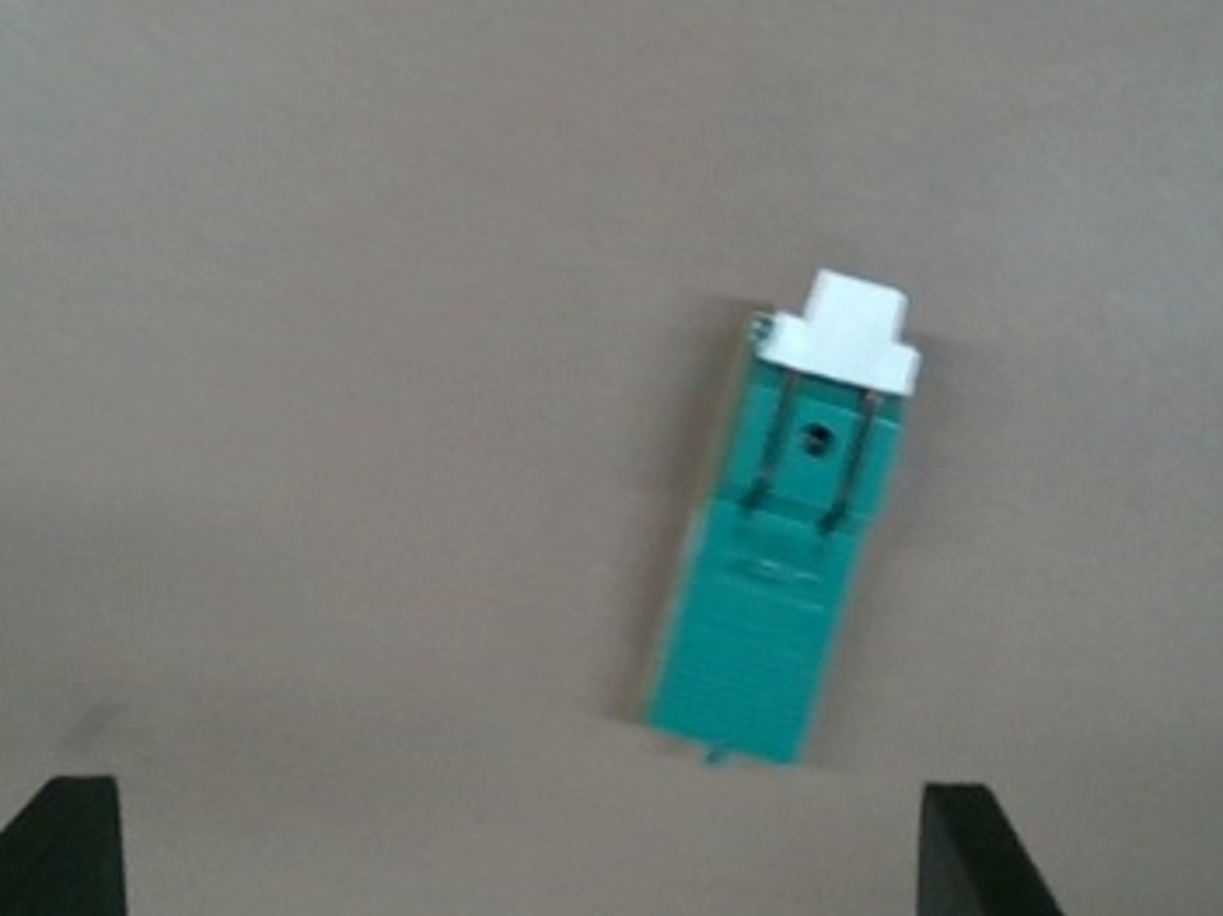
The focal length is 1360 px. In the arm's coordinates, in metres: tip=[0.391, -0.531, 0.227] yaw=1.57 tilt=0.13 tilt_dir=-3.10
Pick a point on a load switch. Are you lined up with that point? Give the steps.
Load switch: pixel (798, 564)
Where the gripper would land: (577, 589)
Error right in the image ≈ 0.061 m
Error up in the image ≈ 0.010 m
Image right, in the arm's axes = (cos(yaw), sin(yaw)) = (cos(1.57), sin(1.57)) = (0.001, 1.000)
Image up, in the arm's axes = (-sin(yaw), cos(yaw)) = (-1.000, 0.001)
Move = error right · image right + error up · image up = 0.061 · (0.001, 1.000) + 0.010 · (-1.000, 0.001) = (-0.010, 0.061) m
Goal = tip + move = (0.391, -0.531) + (-0.010, 0.061) = (0.381, -0.470) m
Length of the move = √((-0.010)² + 0.061²) = 0.062 m
Lined up (within 0.02 m)? 0.062 ≥ 0.02, so no
